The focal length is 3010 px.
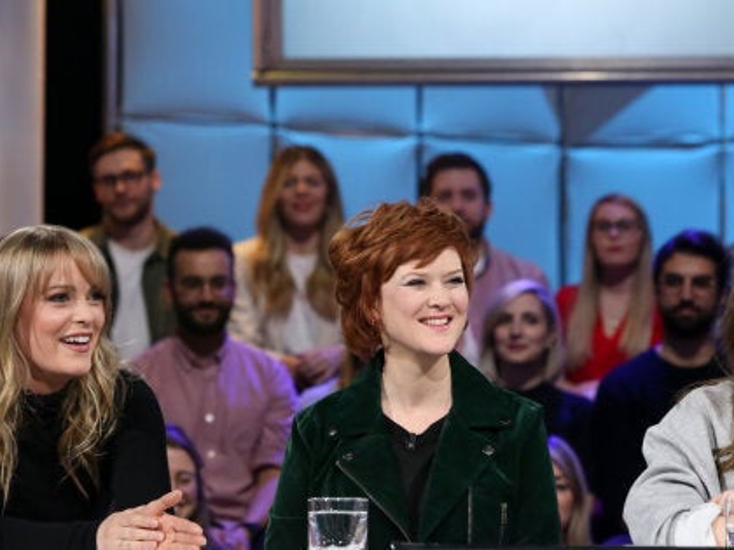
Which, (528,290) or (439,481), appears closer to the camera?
(439,481)

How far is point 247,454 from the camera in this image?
33.1ft

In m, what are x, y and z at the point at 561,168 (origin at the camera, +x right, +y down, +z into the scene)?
(0.72, -0.40, 11.15)

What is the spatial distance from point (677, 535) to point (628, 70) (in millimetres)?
5094

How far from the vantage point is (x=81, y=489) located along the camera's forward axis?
5948 millimetres

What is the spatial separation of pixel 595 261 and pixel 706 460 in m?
5.16

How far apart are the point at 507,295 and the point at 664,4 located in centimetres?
112

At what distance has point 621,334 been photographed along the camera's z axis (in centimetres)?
1036

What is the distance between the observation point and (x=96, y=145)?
35.0ft

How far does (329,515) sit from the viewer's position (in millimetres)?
4651

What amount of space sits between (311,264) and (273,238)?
0.56 feet

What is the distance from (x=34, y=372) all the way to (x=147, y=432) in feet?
0.86

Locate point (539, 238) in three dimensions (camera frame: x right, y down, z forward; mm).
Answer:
(633, -135, 11045)

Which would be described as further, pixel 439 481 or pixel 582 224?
pixel 582 224

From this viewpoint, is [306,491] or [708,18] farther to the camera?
[708,18]

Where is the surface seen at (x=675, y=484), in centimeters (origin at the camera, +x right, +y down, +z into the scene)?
(55, 37, 535)

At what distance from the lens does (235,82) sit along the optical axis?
1092 cm

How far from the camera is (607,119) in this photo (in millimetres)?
11275

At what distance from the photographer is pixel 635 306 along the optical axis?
10364mm

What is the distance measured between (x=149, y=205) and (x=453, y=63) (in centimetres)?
131

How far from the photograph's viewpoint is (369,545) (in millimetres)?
5452
